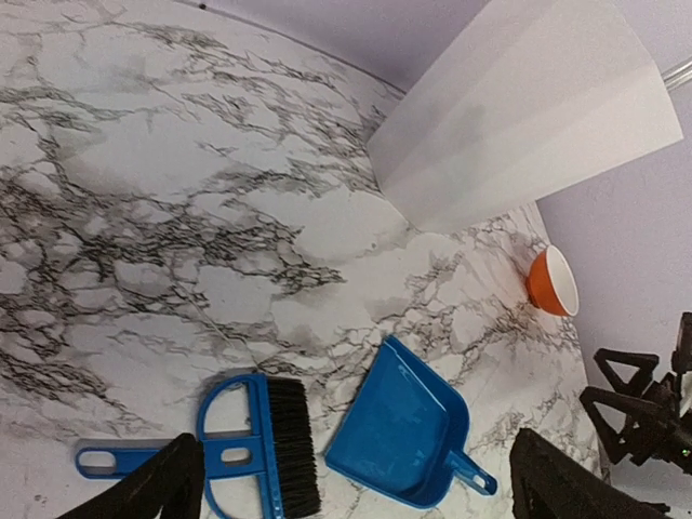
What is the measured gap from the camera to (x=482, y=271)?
18.22 inches

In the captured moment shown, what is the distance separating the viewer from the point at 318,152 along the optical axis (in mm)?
353

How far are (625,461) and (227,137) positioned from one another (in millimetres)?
889

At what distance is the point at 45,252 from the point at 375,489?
0.938 ft

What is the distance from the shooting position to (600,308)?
2.125 feet

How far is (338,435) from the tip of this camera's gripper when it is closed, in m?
0.175

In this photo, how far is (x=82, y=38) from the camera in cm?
22.4

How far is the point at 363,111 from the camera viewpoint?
431 mm

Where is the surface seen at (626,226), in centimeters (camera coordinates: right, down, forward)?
(57.3, -8.4, 61.5)

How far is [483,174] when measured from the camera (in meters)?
0.285

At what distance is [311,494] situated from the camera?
0.716 ft

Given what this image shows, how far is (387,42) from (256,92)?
0.817 ft

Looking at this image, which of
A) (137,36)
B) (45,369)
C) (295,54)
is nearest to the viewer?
(45,369)

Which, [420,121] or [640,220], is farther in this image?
[640,220]

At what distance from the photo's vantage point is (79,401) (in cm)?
15.9

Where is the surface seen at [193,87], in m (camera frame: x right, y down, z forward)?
(-0.147, -0.164, 0.286)

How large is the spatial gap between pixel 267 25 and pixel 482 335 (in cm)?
48.0

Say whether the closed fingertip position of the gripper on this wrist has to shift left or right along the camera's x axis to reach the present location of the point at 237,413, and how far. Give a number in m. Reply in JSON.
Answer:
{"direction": "left", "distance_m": 0.076}

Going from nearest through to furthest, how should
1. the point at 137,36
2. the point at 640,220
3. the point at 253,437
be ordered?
the point at 253,437 → the point at 137,36 → the point at 640,220

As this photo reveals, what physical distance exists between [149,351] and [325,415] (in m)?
0.133

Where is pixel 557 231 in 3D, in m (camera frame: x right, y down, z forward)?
(0.471, -0.080, 0.750)

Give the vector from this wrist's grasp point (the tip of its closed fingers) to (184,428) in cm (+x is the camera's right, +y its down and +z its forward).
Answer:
(-10.4, 4.6, 9.9)

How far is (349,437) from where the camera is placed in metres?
0.256

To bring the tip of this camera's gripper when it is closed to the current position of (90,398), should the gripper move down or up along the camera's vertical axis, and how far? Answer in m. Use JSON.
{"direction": "down", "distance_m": 0.023}

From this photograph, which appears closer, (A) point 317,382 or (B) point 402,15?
(A) point 317,382

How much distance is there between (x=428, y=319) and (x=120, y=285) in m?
0.279

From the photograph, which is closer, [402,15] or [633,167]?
[402,15]
